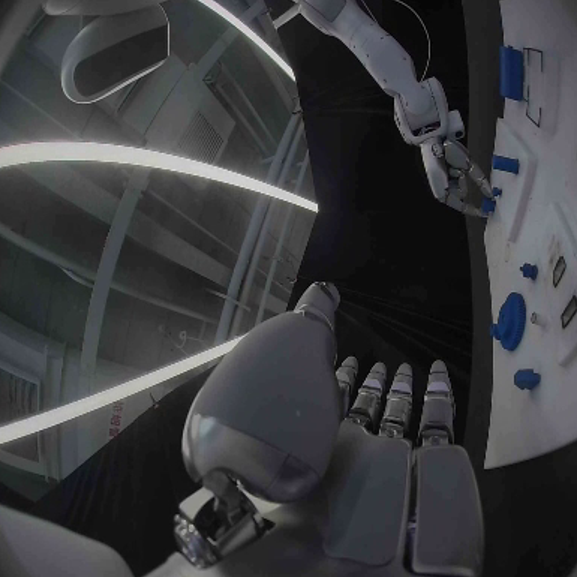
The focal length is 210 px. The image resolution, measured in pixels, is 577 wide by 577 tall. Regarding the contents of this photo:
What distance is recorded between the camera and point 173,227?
195.2cm

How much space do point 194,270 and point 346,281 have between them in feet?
5.481

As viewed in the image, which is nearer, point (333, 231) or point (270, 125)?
point (333, 231)

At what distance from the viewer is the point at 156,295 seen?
1.921m

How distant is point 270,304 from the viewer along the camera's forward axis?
2.839m

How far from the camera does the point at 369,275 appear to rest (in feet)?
4.144

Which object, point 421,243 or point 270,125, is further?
point 270,125

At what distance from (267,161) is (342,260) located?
203.0 cm

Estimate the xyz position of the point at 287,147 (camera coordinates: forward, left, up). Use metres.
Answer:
(2.893, 0.047, 1.777)

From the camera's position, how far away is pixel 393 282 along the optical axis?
1133 mm

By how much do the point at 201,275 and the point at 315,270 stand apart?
4.490 ft

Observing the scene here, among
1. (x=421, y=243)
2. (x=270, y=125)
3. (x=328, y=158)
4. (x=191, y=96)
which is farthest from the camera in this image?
(x=270, y=125)

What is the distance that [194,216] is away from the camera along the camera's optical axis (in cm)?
209.7

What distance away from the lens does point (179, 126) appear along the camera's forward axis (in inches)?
73.19

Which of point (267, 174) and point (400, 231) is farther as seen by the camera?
point (267, 174)

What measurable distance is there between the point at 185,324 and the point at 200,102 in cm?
216.3

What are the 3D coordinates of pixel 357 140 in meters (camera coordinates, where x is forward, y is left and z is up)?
(1.182, -0.454, 0.816)

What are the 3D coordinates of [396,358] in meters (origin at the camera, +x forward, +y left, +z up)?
(0.913, -0.553, -0.290)

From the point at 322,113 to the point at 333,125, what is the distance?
110 mm

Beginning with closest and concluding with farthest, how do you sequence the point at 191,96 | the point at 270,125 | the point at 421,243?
the point at 421,243, the point at 191,96, the point at 270,125

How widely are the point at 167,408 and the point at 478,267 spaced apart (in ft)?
4.160

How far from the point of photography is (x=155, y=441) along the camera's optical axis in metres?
0.687

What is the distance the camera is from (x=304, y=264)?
165.5 cm
